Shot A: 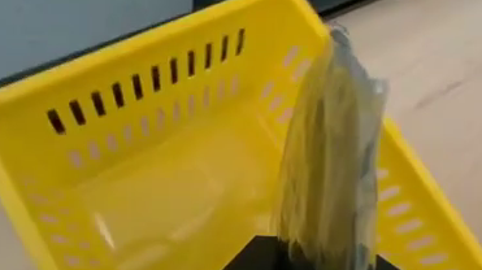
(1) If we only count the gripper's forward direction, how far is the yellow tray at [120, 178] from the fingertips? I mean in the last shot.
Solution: roughly 0.055 m
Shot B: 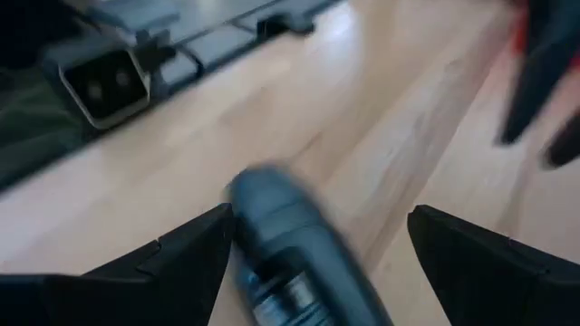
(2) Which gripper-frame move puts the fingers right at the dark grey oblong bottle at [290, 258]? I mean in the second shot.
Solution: left by 0.011 m / down by 0.006 m / back by 0.018 m
